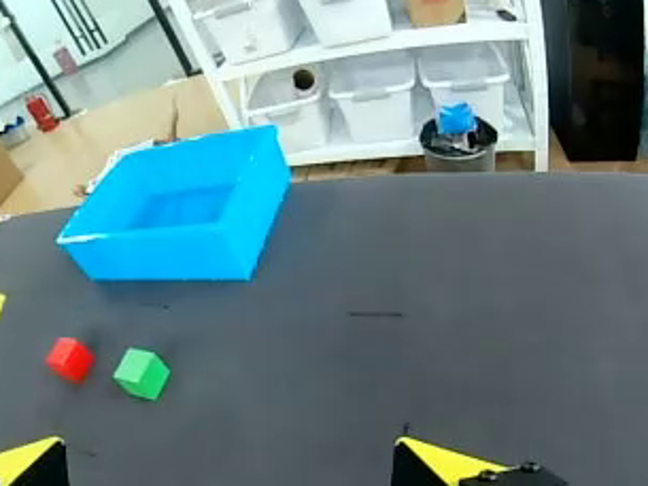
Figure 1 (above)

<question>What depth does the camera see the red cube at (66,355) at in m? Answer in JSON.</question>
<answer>{"value_m": 0.36}</answer>
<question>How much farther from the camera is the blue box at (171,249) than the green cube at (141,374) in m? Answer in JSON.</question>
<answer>{"value_m": 0.08}</answer>
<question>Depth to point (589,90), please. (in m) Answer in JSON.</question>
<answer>{"value_m": 1.34}</answer>
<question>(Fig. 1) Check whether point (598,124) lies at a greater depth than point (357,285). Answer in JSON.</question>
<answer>{"value": true}</answer>
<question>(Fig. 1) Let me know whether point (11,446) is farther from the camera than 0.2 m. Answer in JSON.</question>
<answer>{"value": true}</answer>
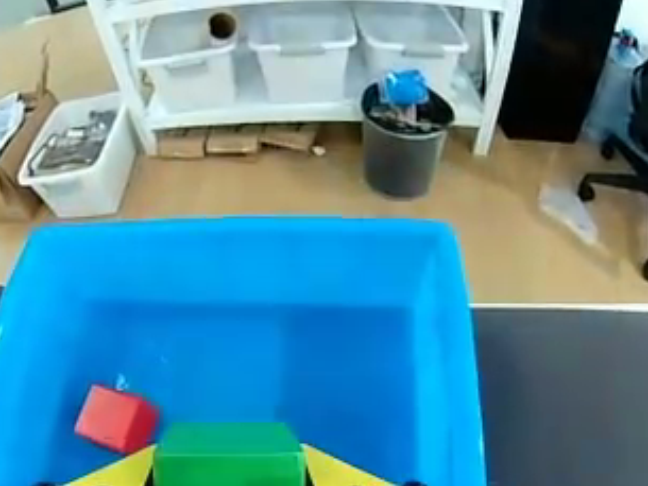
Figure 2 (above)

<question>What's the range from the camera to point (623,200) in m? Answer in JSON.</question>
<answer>{"value_m": 1.32}</answer>
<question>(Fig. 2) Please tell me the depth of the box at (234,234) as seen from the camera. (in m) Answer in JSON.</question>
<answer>{"value_m": 0.21}</answer>
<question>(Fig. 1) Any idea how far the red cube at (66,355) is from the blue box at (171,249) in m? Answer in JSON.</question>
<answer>{"value_m": 0.14}</answer>
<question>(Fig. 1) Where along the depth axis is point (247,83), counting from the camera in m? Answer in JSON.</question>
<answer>{"value_m": 1.74}</answer>
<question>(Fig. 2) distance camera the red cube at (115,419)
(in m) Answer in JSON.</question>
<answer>{"value_m": 0.19}</answer>
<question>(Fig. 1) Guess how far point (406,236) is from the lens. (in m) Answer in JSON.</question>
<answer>{"value_m": 0.40}</answer>
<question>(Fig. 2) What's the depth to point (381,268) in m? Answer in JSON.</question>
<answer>{"value_m": 0.23}</answer>
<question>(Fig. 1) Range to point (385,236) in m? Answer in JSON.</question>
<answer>{"value_m": 0.41}</answer>
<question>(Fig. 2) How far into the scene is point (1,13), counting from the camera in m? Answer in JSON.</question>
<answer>{"value_m": 2.38}</answer>
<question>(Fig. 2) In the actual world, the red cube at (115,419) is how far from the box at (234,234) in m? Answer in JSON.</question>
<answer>{"value_m": 0.11}</answer>
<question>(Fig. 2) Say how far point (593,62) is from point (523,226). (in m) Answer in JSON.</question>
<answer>{"value_m": 0.63}</answer>
